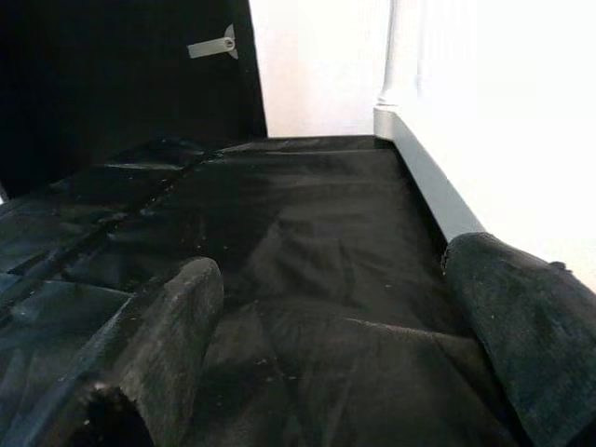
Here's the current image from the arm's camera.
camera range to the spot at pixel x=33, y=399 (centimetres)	20
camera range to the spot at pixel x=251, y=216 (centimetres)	37
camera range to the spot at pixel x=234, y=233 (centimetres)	34
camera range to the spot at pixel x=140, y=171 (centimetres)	53
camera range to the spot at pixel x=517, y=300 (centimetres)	7
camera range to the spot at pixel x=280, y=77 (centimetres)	67
